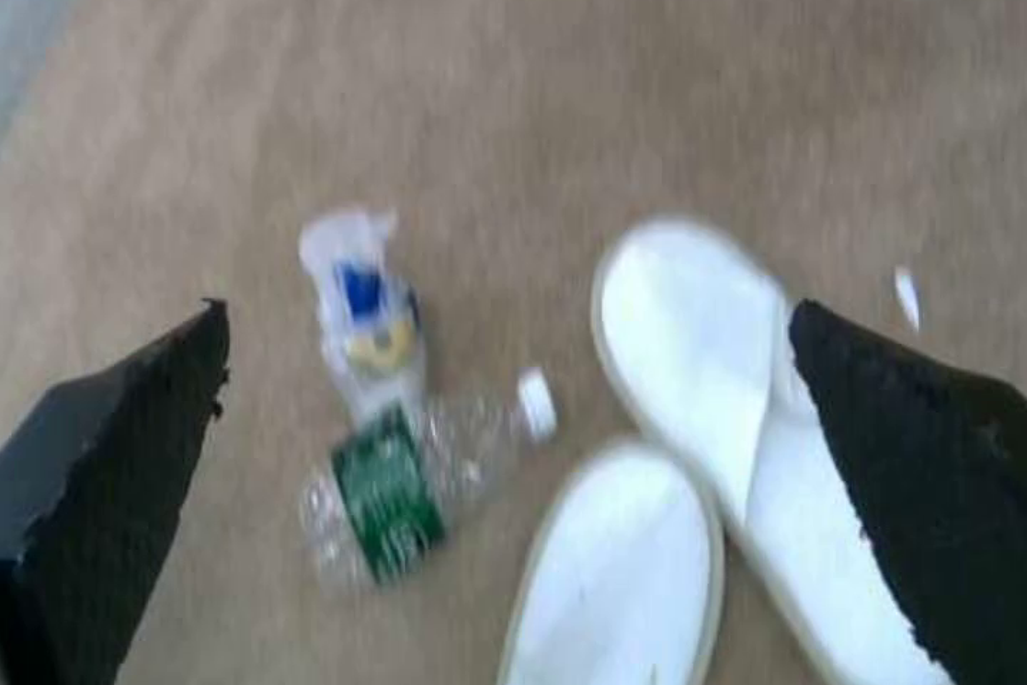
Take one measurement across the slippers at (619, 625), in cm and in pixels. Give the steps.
Real size ≈ 10.5 cm
Edge pixels: (517, 601), (711, 647)
Size in the image = √((711 − 517)² + (647 − 601)²) = 199 px
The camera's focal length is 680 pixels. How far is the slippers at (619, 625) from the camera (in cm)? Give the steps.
Depth = focal length × real size ÷ size in the image = 680 × 10.5 ÷ 199 = 35.9 cm
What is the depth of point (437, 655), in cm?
41.3
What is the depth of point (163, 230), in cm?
68.8
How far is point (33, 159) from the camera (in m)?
0.849
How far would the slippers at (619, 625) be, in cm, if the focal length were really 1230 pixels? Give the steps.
Depth = focal length × real size ÷ size in the image = 1230 × 10.5 ÷ 199 = 64.9 cm
